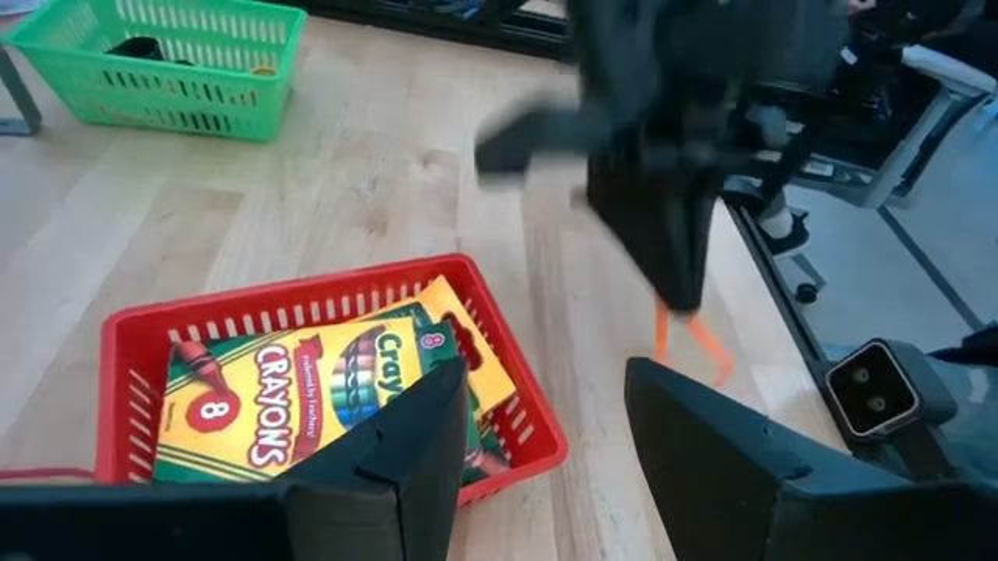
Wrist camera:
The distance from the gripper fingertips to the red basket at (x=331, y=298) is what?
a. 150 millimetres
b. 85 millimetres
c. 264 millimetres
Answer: a.
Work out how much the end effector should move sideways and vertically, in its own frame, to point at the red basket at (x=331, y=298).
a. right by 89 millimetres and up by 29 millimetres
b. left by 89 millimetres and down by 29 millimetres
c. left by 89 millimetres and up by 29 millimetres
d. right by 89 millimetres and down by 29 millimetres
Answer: b.
